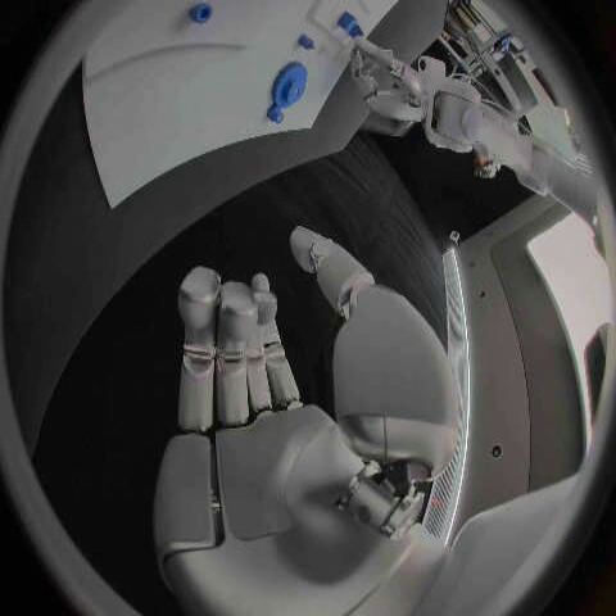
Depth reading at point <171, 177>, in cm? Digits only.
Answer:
15.6
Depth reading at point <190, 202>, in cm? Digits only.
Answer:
21.8
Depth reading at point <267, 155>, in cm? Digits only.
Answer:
30.4
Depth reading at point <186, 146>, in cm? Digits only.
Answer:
13.8
